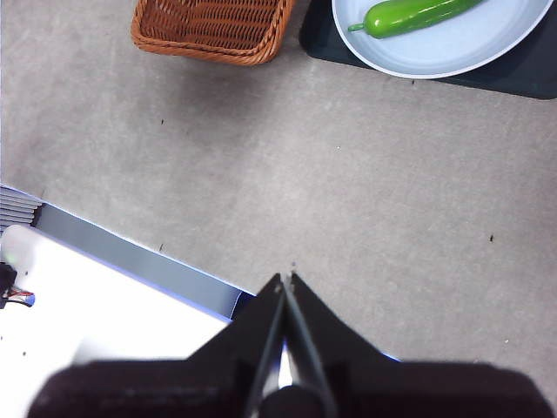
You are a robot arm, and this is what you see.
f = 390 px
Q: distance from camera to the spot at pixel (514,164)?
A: 343mm
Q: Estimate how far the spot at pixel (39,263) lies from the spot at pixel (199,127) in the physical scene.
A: 292mm
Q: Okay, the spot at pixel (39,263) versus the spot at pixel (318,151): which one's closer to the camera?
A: the spot at pixel (318,151)
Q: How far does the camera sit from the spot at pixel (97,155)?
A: 523mm
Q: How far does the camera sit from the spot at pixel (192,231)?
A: 449mm
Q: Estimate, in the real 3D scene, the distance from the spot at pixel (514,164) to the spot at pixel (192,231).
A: 330mm
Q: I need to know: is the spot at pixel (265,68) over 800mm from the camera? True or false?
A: false
